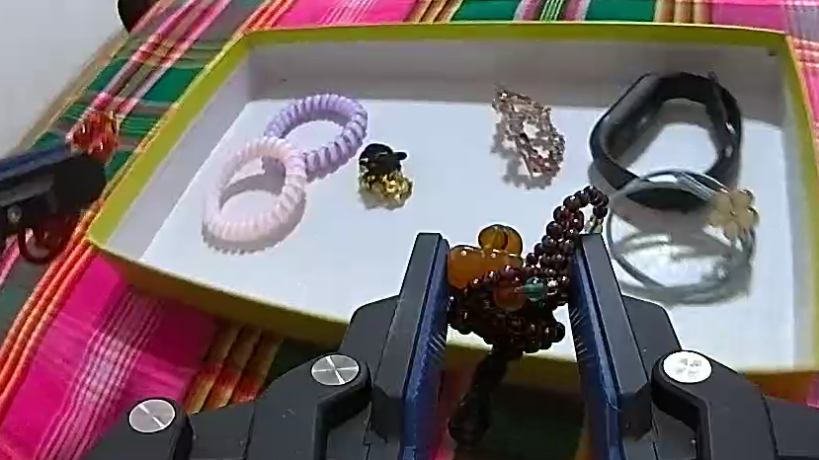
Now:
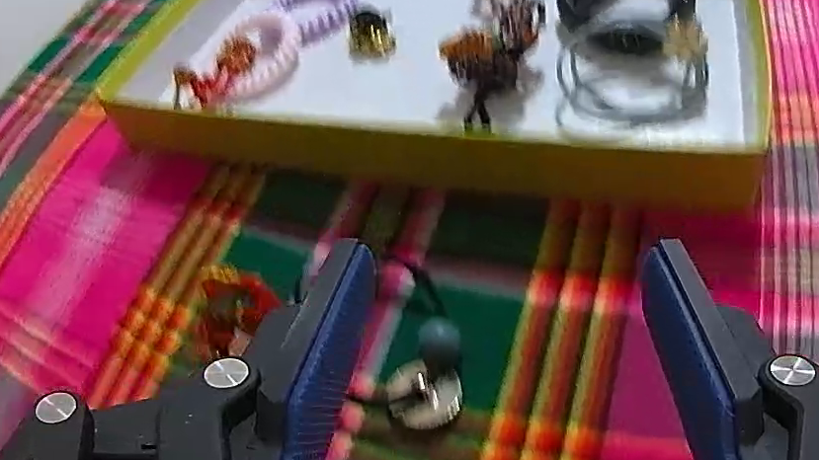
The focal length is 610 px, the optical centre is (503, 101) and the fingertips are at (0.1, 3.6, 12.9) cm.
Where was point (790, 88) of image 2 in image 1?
out of view
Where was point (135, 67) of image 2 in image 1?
[129, 201]
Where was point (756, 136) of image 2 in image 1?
[811, 340]
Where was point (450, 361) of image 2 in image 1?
out of view
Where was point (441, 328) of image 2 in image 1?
out of view
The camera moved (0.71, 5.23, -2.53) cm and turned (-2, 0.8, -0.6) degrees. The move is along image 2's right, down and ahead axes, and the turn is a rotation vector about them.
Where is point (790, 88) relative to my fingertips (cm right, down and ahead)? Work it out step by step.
In image 1: out of view, so can't triangulate
Depth: about 22.1 cm
Right of the camera: about 11.3 cm
Down from the camera: about -0.5 cm
Offset = (right, down, depth) - fingertips = (11.3, -0.5, 22.1) - (0.1, 3.6, 12.9) = (11.2, -4.1, 9.2) cm
If I closed now, would that point be between the fingertips? no
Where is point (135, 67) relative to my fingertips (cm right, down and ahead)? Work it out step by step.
In image 1: (129, 201)
Lens distortion: too large to triangulate
Depth: about 26.0 cm
Right of the camera: about -18.1 cm
Down from the camera: about -1.7 cm
Offset = (right, down, depth) - fingertips = (-18.1, -1.7, 26.0) - (0.1, 3.6, 12.9) = (-18.2, -5.3, 13.1) cm
If I closed now, would that point be between the fingertips? no
